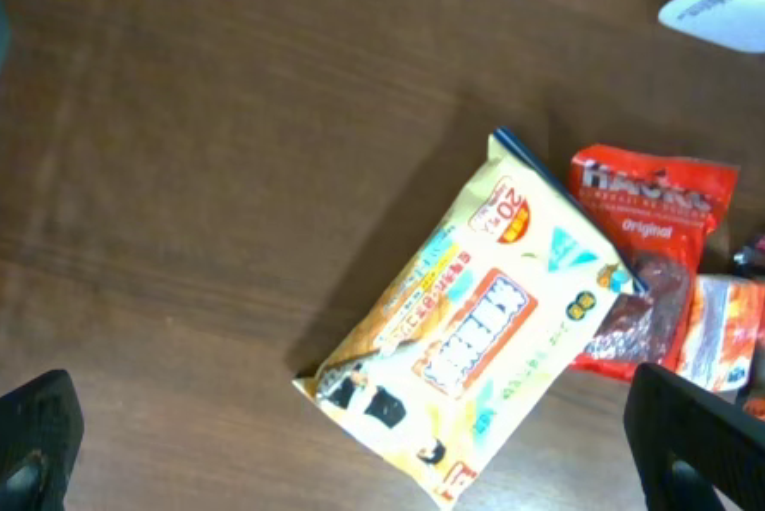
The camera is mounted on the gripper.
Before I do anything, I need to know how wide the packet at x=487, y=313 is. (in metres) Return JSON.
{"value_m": 0.117}
